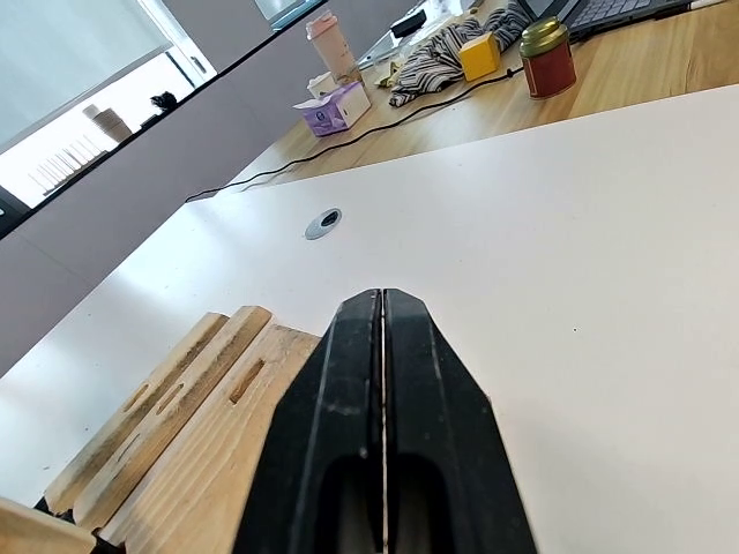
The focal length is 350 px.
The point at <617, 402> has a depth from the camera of 0.169 meters.
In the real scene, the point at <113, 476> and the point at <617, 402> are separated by 0.366 meters, point to point.
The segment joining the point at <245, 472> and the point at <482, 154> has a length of 0.368 meters.
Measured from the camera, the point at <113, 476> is 0.287 meters away.
